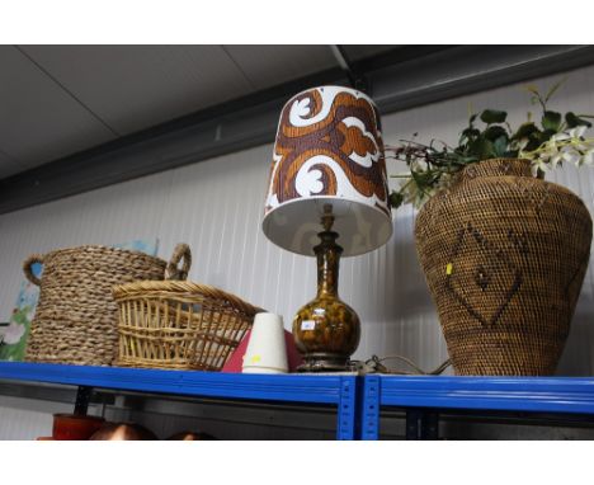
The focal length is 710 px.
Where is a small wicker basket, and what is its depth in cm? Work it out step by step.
Location: (179, 325)
Opposite edges: (119, 324), (250, 325)
Size in pixels = √((250 - 119)² + (325 - 324)²) = 131 px
Real size ≈ 33.6 cm
Distance from the camera = focal length × real size / size in pixels = 710 × 33.6 / 131 = 182.1 cm
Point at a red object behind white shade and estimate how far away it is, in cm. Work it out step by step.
Location: (243, 347)
Opposite edges: (229, 358), (298, 351)
Size in pixels = √((298 - 229)² + (358 - 351)²) = 69 px
Real size ≈ 17.6 cm
Distance from the camera = focal length × real size / size in pixels = 710 × 17.6 / 69 = 181.1 cm
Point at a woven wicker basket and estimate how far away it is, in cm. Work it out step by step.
Location: (88, 300)
Opposite edges: (26, 353), (184, 244)
Size in pixels = √((184 - 26)² + (353 - 244)²) = 192 px
Real size ≈ 55.7 cm
Distance from the camera = focal length × real size / size in pixels = 710 × 55.7 / 192 = 206.0 cm
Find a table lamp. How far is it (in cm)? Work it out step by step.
Location: (329, 208)
Opposite edges: (326, 371), (329, 86)
Size in pixels = √((329 - 326)² + (371 - 86)²) = 285 px
Real size ≈ 69.3 cm
Distance from the camera = focal length × real size / size in pixels = 710 × 69.3 / 285 = 172.6 cm
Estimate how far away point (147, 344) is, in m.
1.82
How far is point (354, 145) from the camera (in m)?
1.72
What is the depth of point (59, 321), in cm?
204.0
